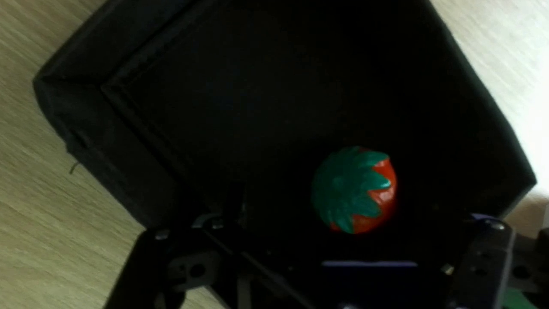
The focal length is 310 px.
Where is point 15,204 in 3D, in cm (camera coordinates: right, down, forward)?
(-14.8, 2.8, 18.0)

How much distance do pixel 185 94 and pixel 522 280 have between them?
0.568ft

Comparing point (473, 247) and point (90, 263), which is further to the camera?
point (90, 263)

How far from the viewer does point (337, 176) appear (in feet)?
0.53

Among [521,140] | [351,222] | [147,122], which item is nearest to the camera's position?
[351,222]

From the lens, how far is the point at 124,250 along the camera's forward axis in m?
0.19

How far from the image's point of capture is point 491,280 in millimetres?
81

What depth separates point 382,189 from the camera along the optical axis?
5.94 inches

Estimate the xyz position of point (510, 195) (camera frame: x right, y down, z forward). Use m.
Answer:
(0.107, 0.018, 0.143)

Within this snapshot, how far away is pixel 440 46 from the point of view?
5.16 inches

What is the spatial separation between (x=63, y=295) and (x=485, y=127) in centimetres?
25.0

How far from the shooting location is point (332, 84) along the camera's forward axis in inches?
7.36

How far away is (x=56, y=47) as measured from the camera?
171 millimetres

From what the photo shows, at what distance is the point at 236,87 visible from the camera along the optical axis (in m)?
0.18

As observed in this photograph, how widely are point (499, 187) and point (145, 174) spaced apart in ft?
0.55

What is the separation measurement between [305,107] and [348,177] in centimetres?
5.3

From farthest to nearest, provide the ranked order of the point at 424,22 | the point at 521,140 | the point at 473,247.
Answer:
the point at 521,140 → the point at 424,22 → the point at 473,247

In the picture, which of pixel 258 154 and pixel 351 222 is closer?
pixel 351 222

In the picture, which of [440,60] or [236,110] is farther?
[236,110]

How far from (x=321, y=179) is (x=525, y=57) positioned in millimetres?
162

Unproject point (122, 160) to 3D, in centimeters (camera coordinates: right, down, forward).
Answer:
(-6.4, 0.2, 13.2)

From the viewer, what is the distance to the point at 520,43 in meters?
0.20

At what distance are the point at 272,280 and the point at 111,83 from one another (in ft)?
0.46
